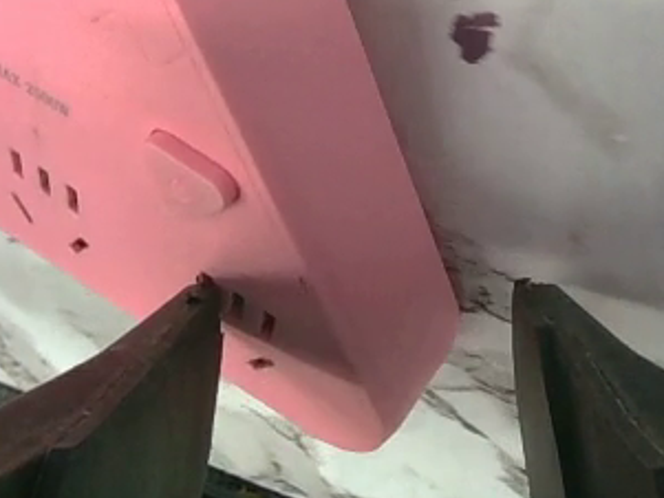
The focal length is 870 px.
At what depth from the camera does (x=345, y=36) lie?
0.128m

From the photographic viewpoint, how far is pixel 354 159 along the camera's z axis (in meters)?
0.135

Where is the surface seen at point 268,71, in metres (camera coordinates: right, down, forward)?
(-0.009, -0.025, 0.120)

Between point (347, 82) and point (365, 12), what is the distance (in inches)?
0.92

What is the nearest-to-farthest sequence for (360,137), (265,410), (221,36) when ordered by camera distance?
(221,36)
(360,137)
(265,410)

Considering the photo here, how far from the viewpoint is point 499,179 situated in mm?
152

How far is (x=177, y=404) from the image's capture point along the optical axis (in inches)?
4.72

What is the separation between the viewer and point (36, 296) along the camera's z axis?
0.821ft

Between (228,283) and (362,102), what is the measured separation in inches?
1.52

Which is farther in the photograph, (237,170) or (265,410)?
(265,410)

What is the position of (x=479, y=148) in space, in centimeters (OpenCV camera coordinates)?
(2.6, -1.8, 15.1)

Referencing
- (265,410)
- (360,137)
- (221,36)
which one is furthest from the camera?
(265,410)

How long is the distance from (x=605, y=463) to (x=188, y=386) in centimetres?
6.2

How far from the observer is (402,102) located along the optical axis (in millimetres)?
154

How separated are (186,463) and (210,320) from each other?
0.023 m

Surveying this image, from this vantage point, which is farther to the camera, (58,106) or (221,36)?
(58,106)

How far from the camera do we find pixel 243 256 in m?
0.140

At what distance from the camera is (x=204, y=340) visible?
0.443 feet

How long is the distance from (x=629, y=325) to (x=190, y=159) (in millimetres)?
84

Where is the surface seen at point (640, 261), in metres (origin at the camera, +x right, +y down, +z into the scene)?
(0.054, 0.002, 0.147)

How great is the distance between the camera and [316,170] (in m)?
0.130

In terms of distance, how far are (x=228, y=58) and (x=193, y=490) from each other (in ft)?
0.203

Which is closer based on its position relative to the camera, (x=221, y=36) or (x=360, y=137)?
(x=221, y=36)
